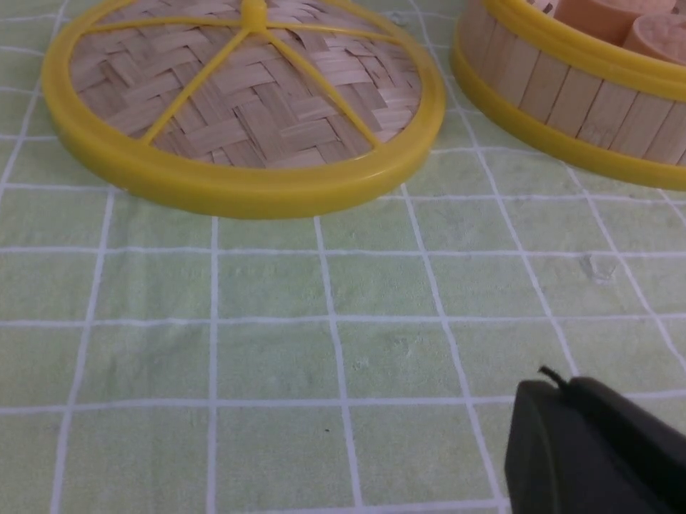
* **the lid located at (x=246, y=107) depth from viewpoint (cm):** 31.5
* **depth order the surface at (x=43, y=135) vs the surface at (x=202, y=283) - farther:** surface at (x=43, y=135)
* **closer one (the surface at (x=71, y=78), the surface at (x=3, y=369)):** surface at (x=3, y=369)
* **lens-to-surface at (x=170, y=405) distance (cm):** 22.4
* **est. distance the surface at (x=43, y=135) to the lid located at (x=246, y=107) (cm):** 10.3
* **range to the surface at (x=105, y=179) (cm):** 30.0
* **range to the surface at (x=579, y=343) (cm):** 27.7
